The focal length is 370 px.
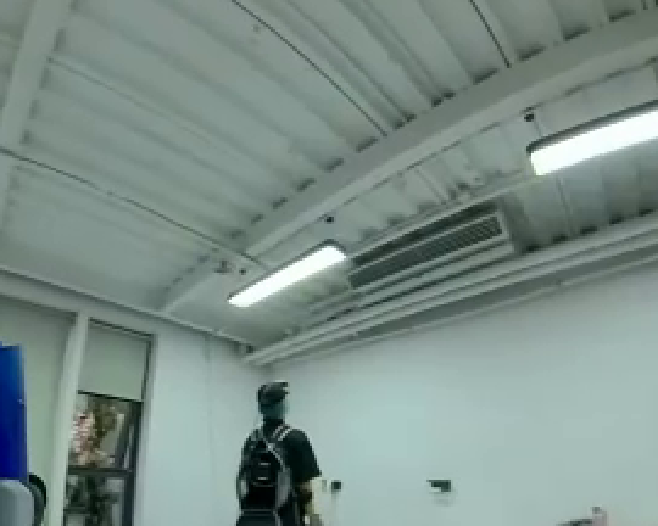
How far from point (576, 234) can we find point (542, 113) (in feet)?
4.048

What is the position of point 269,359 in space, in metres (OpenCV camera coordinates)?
(-0.660, 1.047, 3.959)

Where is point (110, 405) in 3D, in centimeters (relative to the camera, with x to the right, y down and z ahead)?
(-206.2, 123.3, 291.4)

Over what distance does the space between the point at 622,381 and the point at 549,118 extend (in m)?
1.678

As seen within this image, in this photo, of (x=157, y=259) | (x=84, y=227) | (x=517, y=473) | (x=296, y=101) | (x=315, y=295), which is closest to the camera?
(x=296, y=101)

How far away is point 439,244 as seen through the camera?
2588 millimetres

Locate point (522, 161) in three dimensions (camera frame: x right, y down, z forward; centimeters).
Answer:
(113.7, -64.5, 220.1)

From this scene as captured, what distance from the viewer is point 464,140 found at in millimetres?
2064

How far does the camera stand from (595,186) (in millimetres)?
2295

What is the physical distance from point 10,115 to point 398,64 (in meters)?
1.801

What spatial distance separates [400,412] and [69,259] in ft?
10.411

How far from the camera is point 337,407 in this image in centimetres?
342.2

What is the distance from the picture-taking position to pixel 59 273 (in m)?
2.770

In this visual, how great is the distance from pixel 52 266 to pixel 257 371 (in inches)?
97.80

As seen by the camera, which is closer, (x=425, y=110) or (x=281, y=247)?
(x=425, y=110)

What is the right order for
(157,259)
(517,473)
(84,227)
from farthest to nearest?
1. (157,259)
2. (84,227)
3. (517,473)

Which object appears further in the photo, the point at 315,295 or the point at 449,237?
the point at 315,295

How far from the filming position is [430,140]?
1.868 m

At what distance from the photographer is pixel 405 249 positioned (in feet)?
8.838

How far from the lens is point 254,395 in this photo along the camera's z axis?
3999mm

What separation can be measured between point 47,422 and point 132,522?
1.204 m

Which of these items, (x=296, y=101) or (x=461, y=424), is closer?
(x=296, y=101)

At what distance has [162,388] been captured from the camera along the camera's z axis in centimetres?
322.4
